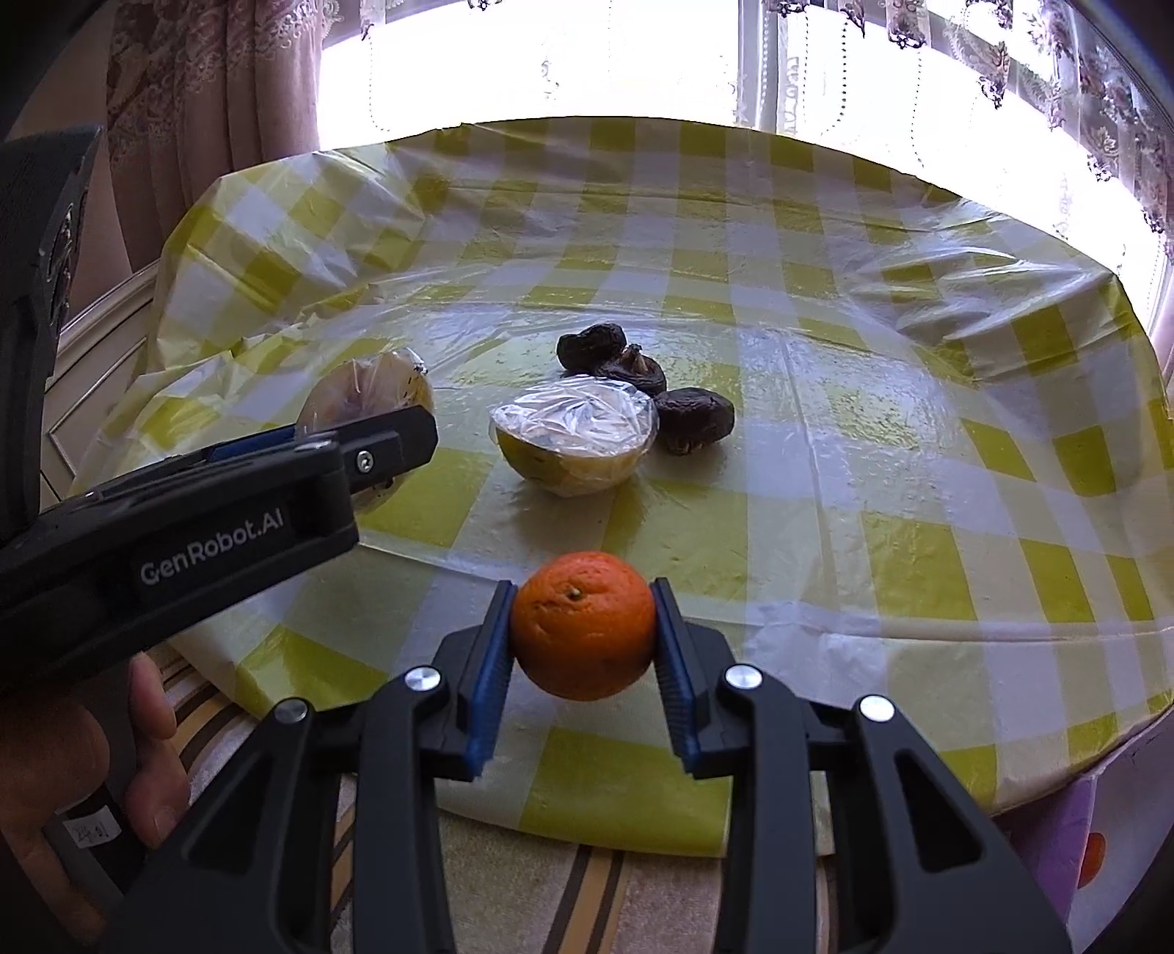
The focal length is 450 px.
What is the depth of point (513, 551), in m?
0.172
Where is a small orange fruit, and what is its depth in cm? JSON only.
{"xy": [585, 614], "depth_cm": 9.7}
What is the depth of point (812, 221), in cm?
40.8
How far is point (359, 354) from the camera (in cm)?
29.7
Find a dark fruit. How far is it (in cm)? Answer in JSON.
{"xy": [580, 352], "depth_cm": 24.1}
